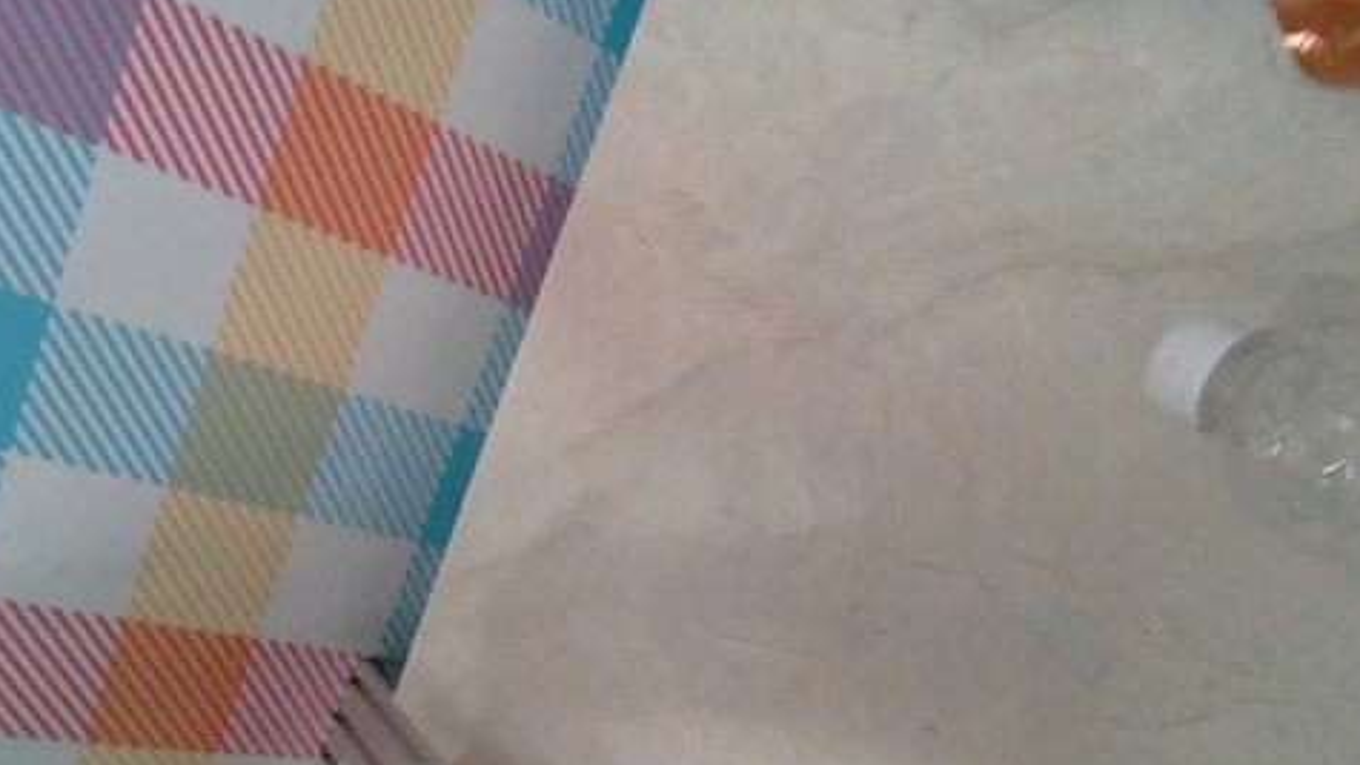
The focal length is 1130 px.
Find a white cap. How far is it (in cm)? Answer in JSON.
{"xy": [1195, 345], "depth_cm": 31.6}
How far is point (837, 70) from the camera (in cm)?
52.2
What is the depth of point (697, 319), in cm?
56.6
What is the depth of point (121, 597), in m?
0.68
